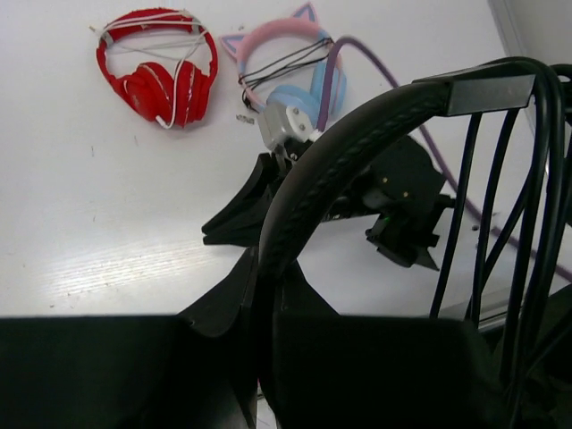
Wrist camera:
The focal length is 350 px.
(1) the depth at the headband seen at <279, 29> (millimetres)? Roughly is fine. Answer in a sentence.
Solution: In this image, the depth of the headband seen at <279, 29> is roughly 591 millimetres.
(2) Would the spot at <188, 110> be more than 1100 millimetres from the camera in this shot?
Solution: No
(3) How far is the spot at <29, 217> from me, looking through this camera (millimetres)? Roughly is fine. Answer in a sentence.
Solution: The spot at <29, 217> is at a depth of 493 millimetres.
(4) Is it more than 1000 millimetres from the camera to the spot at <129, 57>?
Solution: No
